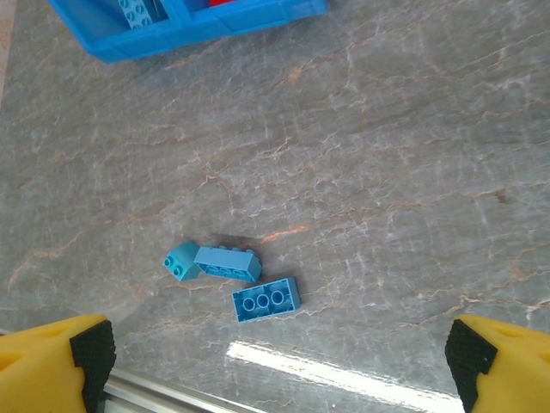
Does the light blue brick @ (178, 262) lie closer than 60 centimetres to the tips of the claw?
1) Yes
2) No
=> 1) Yes
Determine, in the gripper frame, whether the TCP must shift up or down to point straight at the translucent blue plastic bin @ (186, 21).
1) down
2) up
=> 2) up
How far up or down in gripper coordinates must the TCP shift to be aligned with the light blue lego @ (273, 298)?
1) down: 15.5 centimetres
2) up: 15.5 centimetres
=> 1) down: 15.5 centimetres
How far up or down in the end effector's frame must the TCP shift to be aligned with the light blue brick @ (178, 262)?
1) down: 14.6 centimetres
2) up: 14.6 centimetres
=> 1) down: 14.6 centimetres
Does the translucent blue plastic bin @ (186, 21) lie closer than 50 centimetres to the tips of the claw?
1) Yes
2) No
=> 1) Yes
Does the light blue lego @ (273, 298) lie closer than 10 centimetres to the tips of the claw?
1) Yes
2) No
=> 2) No
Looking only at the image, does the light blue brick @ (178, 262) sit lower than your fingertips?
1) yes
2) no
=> 2) no
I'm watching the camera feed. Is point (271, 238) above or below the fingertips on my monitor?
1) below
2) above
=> 2) above
